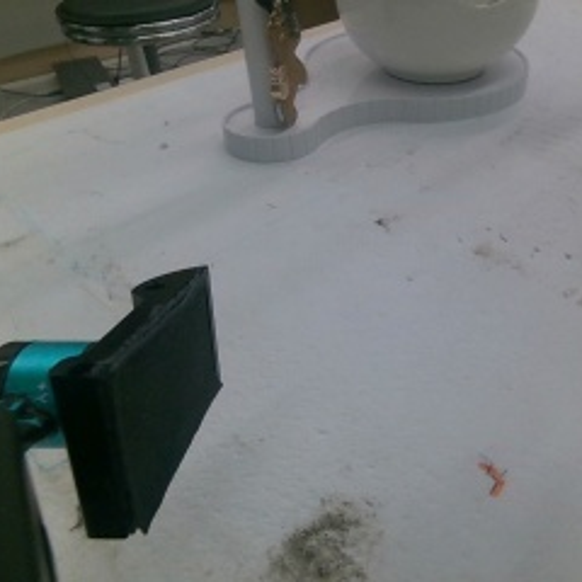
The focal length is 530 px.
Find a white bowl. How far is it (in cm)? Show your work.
Position in the image: (435, 42)
Opposite edges: (352, 41), (517, 41)
Apparent span = 517 - 352 = 165 px
True span ≈ 10.8 cm
Depth = focal length × true span / apparent span = 530 × 10.8 / 165 = 34.7 cm
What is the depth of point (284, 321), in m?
0.209
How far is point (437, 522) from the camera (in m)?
0.149
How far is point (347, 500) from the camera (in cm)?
15.4
